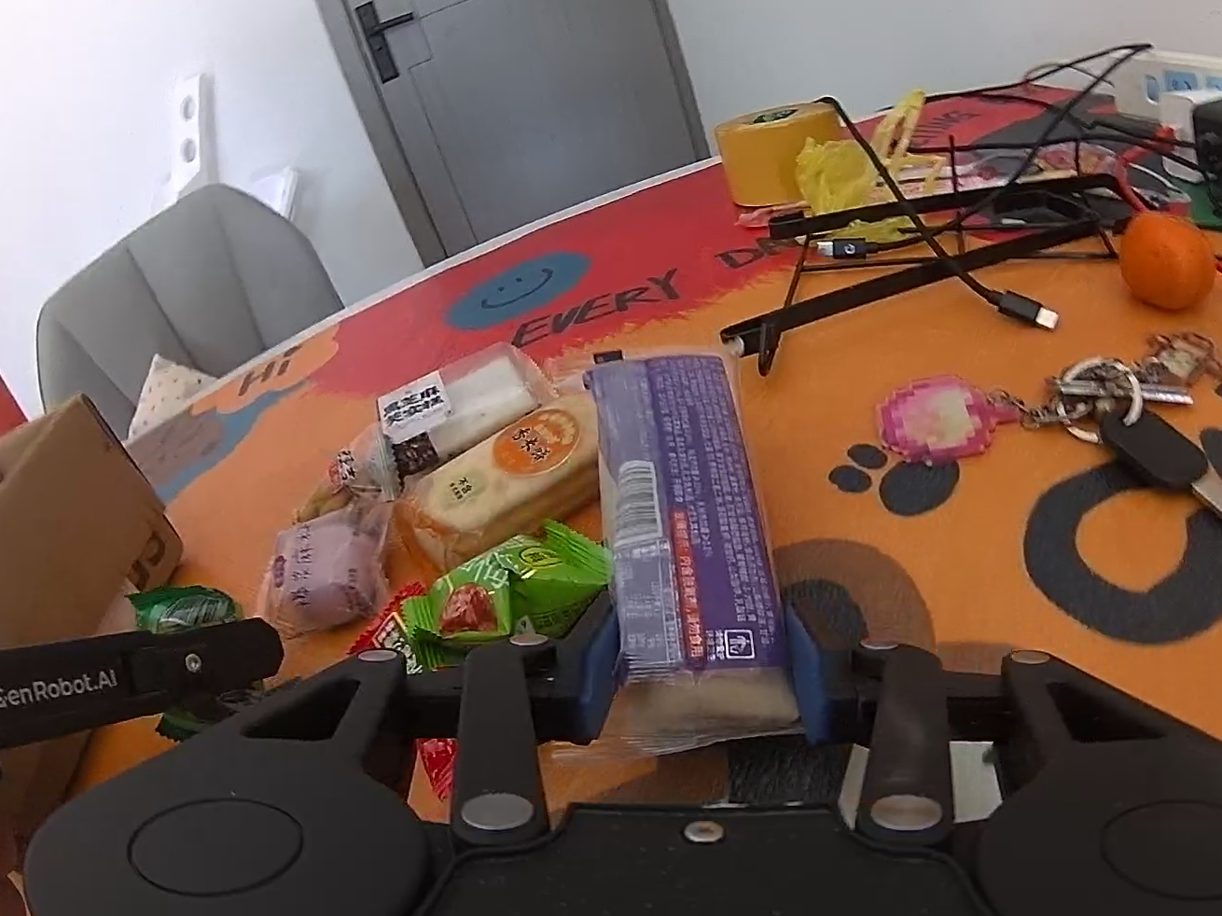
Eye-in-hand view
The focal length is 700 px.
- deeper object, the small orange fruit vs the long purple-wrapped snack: the small orange fruit
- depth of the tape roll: 15 inches
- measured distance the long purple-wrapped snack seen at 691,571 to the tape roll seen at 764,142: 13 inches
